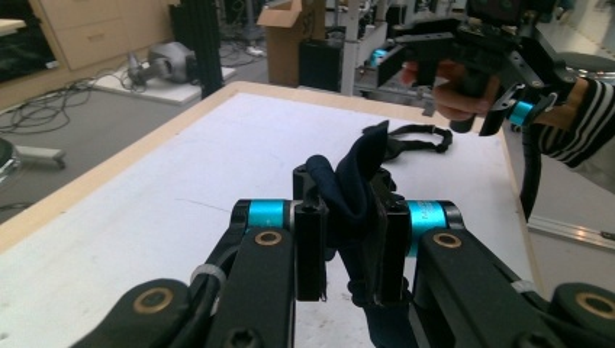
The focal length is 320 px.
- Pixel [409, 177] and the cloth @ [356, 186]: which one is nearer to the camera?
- The cloth @ [356, 186].
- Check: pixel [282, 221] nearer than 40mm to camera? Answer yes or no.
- No.
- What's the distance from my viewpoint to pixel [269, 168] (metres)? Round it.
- ~0.45m.
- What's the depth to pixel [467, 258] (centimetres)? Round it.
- ~6cm.
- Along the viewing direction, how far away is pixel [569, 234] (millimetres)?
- ~1312mm.
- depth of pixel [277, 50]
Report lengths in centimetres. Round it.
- ~230cm.
